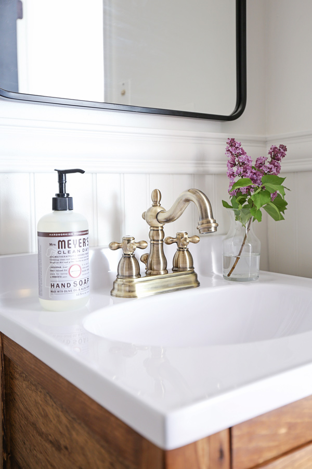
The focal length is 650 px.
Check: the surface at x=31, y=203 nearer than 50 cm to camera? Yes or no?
no

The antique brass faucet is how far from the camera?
roughly 102.8 cm

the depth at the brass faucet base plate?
roughly 99.5 cm

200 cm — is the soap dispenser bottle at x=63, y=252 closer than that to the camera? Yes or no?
yes

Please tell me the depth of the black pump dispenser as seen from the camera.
roughly 91.4 cm

